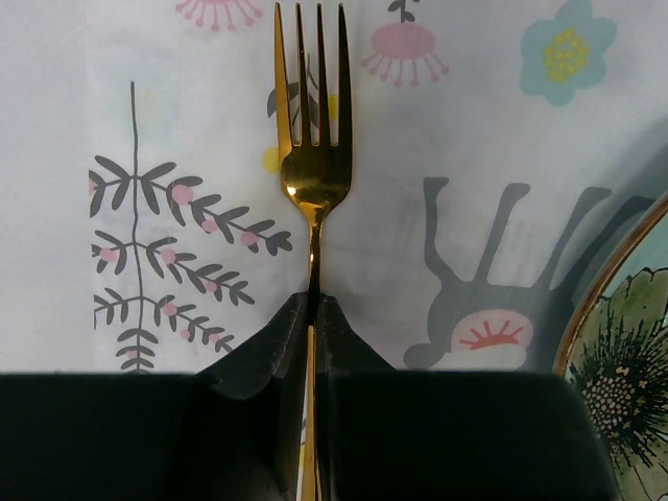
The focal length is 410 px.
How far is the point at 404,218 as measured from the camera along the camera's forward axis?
0.133 meters

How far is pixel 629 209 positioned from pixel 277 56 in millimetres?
118

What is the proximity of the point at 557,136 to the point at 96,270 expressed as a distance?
0.163 metres

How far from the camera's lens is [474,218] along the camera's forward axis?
5.18 inches

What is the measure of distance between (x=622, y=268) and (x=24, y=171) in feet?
0.633

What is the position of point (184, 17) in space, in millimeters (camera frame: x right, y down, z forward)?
(-43, -71, 119)

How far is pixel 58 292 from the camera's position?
155 millimetres

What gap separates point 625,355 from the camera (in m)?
0.136

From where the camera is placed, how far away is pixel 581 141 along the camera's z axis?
0.121 meters

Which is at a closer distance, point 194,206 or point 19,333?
point 194,206

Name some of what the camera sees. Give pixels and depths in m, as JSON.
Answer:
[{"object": "plate", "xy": [617, 344], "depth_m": 0.133}, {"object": "mat", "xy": [157, 124], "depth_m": 0.130}, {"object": "fork", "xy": [313, 177], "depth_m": 0.129}]

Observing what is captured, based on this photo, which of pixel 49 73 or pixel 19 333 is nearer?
pixel 49 73

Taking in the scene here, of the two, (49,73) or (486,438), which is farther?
(49,73)

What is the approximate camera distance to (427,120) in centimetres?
12.3

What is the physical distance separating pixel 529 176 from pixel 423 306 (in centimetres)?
5.4

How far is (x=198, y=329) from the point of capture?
6.12 inches

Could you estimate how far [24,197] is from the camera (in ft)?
0.469

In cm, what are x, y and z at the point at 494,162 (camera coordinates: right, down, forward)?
(5.1, -2.9, 12.5)
